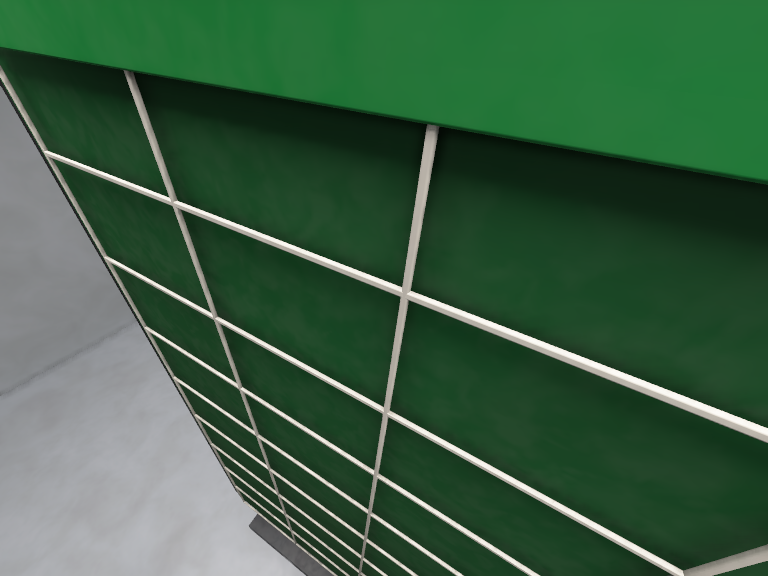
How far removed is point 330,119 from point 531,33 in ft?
0.373

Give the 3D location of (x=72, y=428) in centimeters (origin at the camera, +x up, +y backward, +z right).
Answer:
(-110.2, -233.7, -244.4)

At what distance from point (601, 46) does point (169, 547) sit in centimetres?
279.6

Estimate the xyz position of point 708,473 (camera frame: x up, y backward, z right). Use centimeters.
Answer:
(-11.4, -18.3, 20.0)

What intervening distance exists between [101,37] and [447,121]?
0.905 ft

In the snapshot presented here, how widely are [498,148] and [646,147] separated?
58 mm

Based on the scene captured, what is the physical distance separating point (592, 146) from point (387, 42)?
100 mm

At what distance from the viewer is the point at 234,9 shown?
162 mm

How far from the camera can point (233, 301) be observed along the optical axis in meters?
0.367

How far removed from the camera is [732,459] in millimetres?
172

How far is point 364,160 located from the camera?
186 mm

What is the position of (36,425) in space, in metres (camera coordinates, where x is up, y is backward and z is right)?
(-1.077, -2.332, -2.721)

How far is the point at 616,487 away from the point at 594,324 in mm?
151

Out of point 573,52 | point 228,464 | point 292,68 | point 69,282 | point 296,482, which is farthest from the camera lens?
point 69,282

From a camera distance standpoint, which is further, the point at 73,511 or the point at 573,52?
the point at 73,511

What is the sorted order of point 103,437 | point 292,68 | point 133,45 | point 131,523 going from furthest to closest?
point 103,437 → point 131,523 → point 133,45 → point 292,68

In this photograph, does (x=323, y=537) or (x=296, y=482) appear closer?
(x=296, y=482)

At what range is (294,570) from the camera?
180.5cm

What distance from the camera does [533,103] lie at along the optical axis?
122 mm

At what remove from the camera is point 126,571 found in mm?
1742

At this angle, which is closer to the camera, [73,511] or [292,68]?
[292,68]

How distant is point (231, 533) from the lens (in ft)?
6.287

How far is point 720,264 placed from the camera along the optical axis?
0.428 feet
